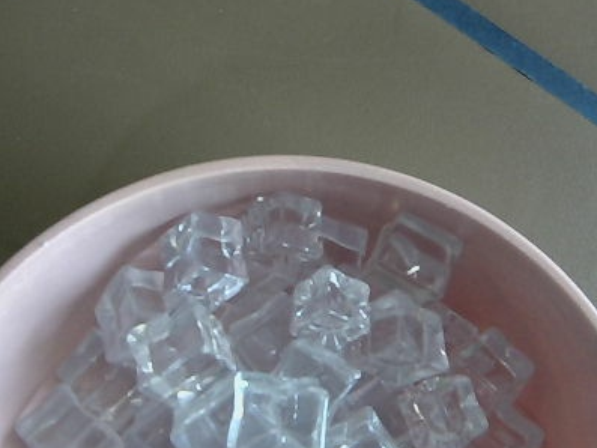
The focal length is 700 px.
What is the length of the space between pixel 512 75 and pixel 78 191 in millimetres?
176

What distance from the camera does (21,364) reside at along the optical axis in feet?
0.719

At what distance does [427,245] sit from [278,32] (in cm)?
11.0

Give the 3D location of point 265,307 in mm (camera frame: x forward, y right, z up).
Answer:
(222, -10, -26)

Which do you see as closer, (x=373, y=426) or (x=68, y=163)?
(x=373, y=426)

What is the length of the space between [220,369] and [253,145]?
9.6 cm

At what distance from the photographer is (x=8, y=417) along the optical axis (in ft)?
0.739

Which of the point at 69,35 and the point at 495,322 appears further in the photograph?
the point at 69,35

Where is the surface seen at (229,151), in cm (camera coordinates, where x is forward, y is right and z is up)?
(27.3, -2.7, 2.9)

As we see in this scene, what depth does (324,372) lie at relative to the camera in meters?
0.217

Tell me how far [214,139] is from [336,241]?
0.261 ft

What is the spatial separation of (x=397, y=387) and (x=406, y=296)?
0.028 m

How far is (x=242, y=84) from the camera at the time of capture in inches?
10.65

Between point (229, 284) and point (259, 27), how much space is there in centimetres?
10.7

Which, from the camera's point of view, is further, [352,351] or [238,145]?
[238,145]

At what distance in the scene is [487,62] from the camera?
0.880 feet

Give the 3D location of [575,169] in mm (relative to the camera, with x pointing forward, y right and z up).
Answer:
(272, 109, 22)

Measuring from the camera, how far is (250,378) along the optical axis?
20.2 centimetres

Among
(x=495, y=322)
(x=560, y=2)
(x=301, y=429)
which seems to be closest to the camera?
(x=301, y=429)

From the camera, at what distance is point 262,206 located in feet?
0.723

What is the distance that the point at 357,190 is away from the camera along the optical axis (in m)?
0.193

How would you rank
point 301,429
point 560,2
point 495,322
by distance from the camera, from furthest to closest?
point 560,2 > point 495,322 > point 301,429

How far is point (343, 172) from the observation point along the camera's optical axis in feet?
0.572
